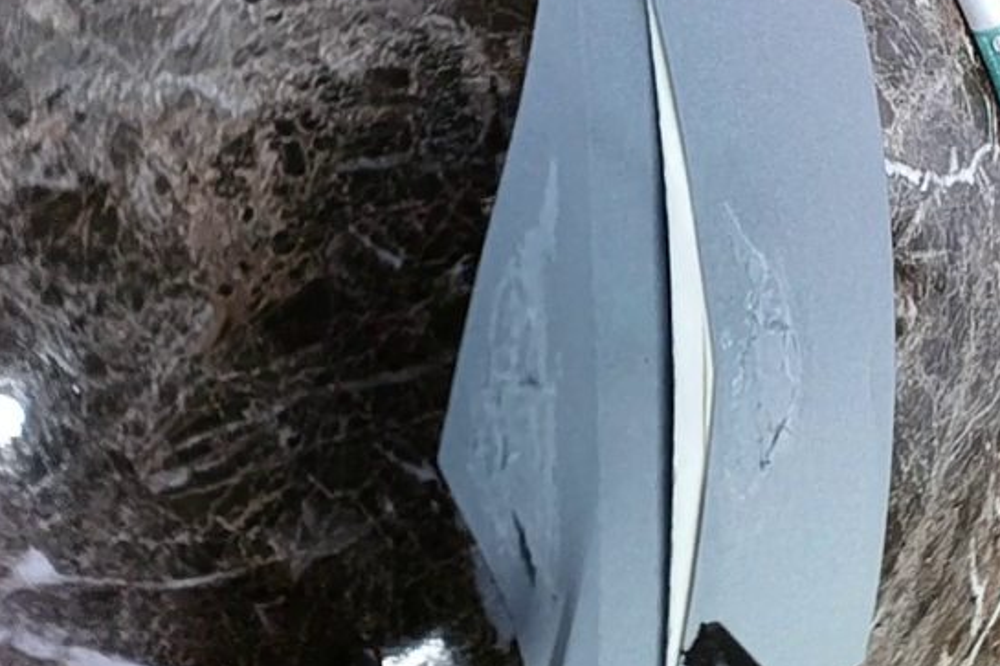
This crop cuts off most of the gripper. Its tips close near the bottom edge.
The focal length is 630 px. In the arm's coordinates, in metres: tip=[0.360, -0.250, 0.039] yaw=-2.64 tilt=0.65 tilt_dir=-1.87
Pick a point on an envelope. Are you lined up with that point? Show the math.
Envelope: at (663, 459)
Spot straight below the gripper: (482, 611)
Error right in the image ≈ 0.040 m
Error up in the image ≈ 0.026 m
Image right, in the arm's axes = (cos(yaw), sin(yaw)) = (cos(-2.64), sin(-2.64)) = (-0.877, -0.481)
Image up, in the arm's axes = (-sin(yaw), cos(yaw)) = (0.481, -0.877)
Move = error right * image right + error up * image up = 0.040 * (-0.877, -0.481) + 0.026 * (0.481, -0.877) = (-0.023, -0.042) m
Goal = tip + move = (0.360, -0.250) + (-0.023, -0.042) = (0.337, -0.292) m
Distance to move = sqrt((-0.023)^2 + (-0.042)^2) = 0.048 m
Lined up (within 0.02 m)? 0.048 >= 0.02, so no
